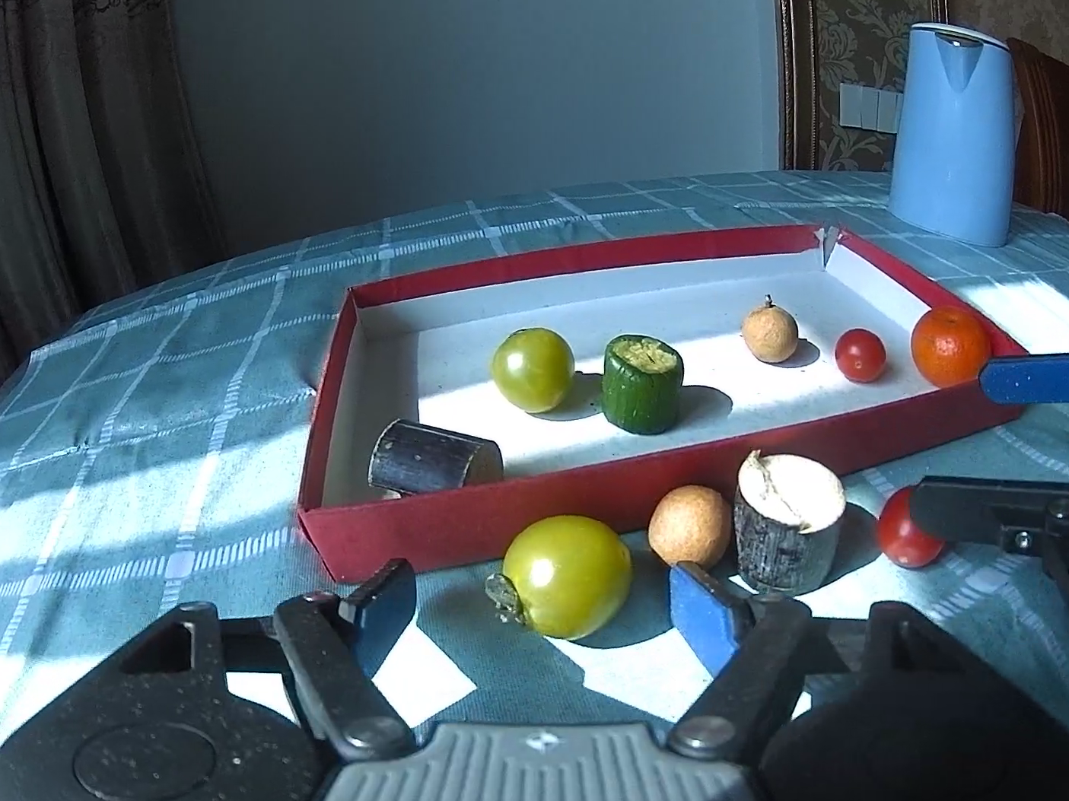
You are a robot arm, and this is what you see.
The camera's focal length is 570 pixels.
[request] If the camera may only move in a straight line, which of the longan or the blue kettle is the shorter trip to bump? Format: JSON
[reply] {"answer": "the longan"}
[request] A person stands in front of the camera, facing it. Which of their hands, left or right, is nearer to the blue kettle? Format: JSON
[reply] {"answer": "left"}
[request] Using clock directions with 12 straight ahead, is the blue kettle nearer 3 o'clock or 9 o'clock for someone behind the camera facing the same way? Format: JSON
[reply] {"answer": "3 o'clock"}
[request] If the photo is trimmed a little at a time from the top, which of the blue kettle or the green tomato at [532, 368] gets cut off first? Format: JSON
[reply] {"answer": "the blue kettle"}
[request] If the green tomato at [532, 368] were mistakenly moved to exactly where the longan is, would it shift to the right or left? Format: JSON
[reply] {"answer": "right"}
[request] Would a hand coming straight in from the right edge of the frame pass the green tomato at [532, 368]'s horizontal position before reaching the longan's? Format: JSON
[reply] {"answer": "no"}
